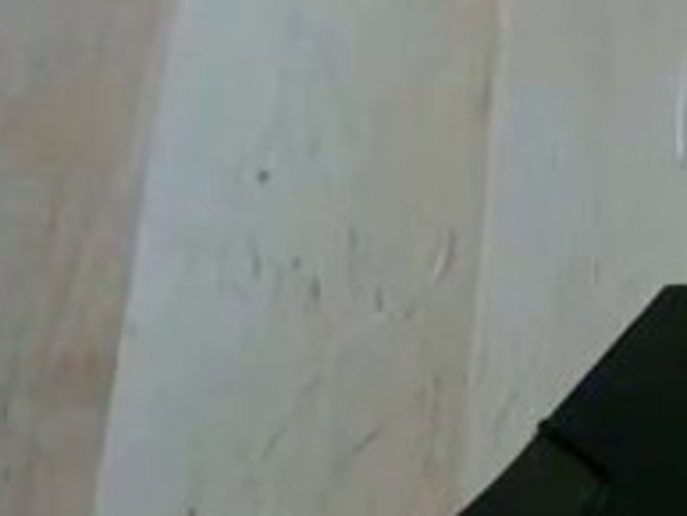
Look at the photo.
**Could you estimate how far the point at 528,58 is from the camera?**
approx. 17.2 cm

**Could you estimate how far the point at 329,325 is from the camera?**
approx. 16.4 cm

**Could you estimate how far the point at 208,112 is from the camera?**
approx. 16.8 cm

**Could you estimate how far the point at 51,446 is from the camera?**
approx. 16.0 cm

